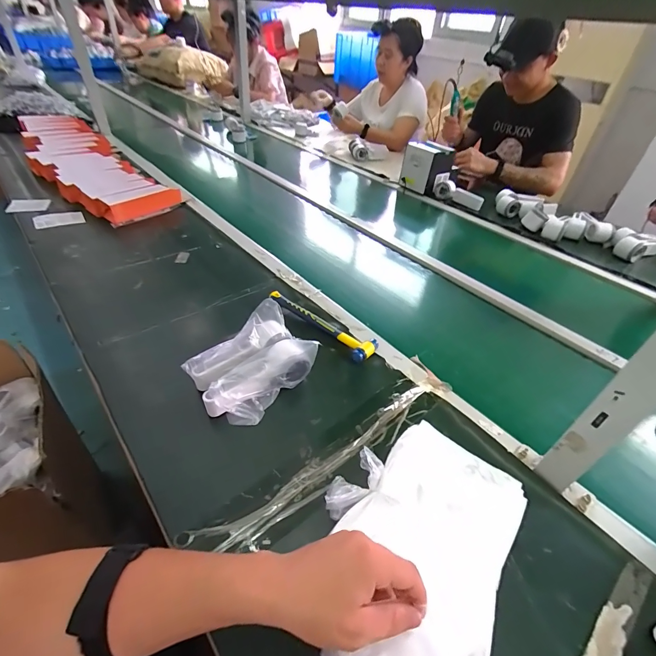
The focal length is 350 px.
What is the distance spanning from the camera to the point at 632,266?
39.54 inches

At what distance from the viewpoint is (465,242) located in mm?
1697

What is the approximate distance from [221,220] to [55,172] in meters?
0.540

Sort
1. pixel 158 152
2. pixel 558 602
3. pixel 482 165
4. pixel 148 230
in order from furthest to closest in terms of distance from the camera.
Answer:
pixel 158 152
pixel 482 165
pixel 148 230
pixel 558 602

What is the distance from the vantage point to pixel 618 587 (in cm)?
38.8

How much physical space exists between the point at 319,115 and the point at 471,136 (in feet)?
3.085

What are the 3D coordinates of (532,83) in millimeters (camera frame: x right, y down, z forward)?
(724, -866, 1256)

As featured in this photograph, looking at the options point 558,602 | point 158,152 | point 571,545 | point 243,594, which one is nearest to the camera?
point 243,594

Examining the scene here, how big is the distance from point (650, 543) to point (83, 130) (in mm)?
1940

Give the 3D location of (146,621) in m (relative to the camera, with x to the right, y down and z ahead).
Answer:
(-0.134, 0.217, 0.262)

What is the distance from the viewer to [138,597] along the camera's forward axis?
266 millimetres

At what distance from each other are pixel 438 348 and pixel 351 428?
2.338ft

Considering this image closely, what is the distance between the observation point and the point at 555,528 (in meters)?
0.427

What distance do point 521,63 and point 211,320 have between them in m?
1.346

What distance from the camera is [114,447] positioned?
126.7cm

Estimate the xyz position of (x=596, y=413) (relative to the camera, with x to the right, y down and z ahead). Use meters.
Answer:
(0.290, 0.093, 0.383)

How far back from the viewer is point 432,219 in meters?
1.321

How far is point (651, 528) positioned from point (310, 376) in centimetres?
51.3

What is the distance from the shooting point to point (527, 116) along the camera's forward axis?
138.2cm

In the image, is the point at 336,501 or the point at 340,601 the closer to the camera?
the point at 340,601

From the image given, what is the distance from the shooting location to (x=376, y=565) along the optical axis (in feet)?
0.899

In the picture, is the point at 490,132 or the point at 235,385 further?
the point at 490,132

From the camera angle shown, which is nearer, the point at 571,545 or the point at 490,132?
the point at 571,545
